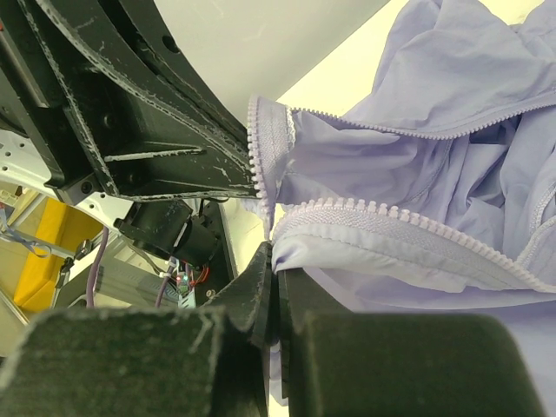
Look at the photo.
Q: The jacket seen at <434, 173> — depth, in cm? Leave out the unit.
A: 29.1
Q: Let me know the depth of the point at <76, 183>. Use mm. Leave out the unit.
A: 160
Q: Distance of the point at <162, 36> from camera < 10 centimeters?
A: no
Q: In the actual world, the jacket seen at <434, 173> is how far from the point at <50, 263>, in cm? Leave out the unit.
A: 256.0
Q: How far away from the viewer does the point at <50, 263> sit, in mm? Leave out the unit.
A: 2214
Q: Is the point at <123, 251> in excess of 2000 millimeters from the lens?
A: no
